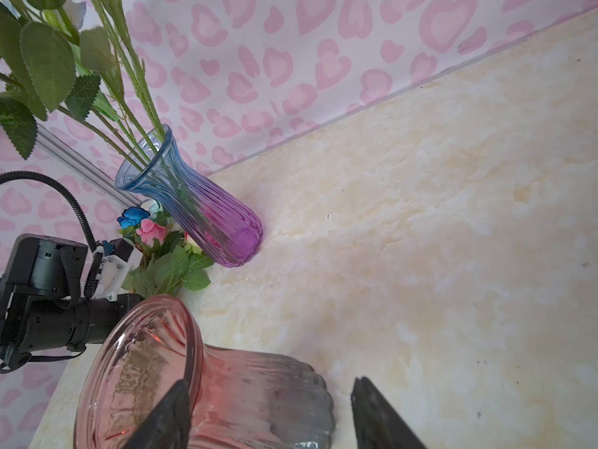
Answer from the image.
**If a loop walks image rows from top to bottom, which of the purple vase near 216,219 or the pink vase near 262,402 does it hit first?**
the purple vase

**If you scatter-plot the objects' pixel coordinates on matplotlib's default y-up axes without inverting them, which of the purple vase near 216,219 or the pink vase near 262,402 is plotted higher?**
the pink vase

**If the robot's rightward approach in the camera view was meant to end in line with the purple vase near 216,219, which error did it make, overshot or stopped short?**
overshot

